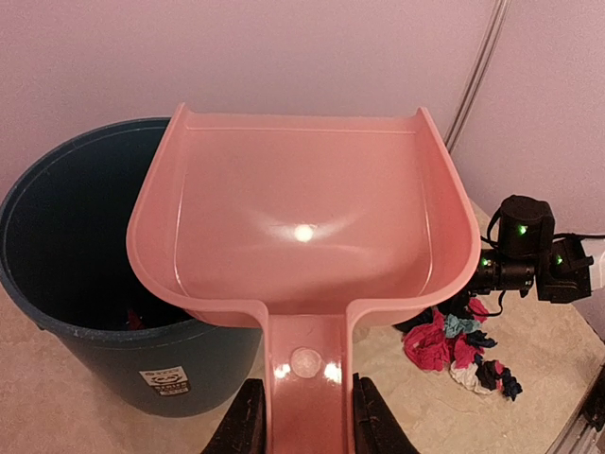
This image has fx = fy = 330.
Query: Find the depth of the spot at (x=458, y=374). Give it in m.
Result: About 0.441 m.
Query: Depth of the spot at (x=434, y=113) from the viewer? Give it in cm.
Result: About 82.6 cm.
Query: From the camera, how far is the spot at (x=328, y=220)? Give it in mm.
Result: About 154 mm.
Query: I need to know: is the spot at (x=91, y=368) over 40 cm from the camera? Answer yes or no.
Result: No.
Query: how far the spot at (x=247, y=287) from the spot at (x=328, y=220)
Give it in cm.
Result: About 4.8 cm.
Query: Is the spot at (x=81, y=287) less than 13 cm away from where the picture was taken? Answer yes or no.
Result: No.
